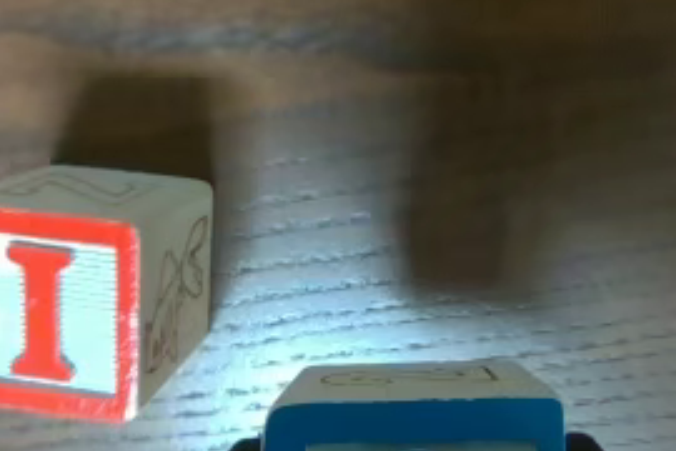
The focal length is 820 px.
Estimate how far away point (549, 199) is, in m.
0.132
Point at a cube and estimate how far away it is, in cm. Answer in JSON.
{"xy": [68, 244], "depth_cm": 10.9}
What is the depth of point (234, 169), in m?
0.136
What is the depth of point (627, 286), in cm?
13.3
